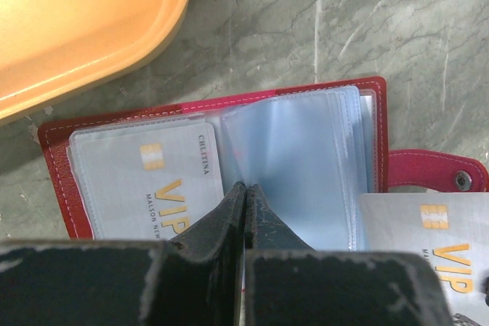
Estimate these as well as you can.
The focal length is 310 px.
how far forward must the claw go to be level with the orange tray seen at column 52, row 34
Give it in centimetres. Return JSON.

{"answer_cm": 3.0}

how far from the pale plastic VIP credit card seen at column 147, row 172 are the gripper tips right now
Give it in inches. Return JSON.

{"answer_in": 1.8}

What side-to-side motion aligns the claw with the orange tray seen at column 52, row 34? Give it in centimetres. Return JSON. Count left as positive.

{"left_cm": 7.5}

